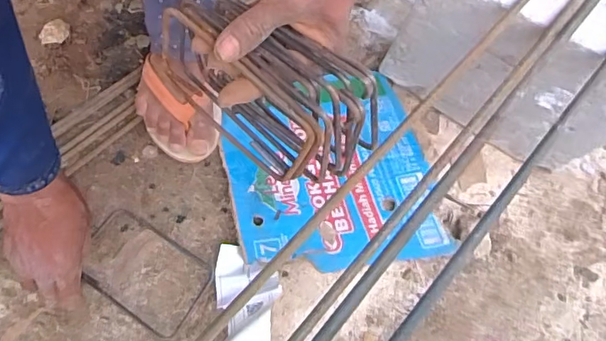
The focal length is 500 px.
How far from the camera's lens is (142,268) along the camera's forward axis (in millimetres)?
542

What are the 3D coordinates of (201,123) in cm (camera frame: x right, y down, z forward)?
(-12.5, -5.8, 59.2)

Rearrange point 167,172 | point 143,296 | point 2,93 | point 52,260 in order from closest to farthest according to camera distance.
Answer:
point 2,93 < point 52,260 < point 143,296 < point 167,172

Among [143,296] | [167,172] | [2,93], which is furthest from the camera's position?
[167,172]

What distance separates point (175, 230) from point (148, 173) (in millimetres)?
82

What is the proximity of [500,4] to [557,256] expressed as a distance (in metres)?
0.31

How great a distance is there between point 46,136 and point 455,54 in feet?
1.51

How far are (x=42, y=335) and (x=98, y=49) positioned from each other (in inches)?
14.72

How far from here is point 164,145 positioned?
594 millimetres

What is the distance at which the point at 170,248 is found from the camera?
0.56 m

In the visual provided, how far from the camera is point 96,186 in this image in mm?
572

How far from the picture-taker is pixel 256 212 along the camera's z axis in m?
0.58

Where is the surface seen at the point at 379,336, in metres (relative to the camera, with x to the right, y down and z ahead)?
(0.077, 0.176, 0.565)

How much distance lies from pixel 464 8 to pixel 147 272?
453 millimetres

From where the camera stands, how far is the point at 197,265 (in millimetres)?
557

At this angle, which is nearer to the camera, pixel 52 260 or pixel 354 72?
pixel 354 72

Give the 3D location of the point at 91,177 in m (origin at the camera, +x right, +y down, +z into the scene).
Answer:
(-0.259, 0.010, 0.574)

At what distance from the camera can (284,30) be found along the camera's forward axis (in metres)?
0.35

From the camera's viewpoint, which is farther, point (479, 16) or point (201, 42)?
point (479, 16)

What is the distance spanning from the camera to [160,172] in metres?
0.59

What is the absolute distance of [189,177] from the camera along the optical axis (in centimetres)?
59.7

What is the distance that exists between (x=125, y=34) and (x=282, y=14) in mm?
426

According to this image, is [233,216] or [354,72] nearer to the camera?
[354,72]
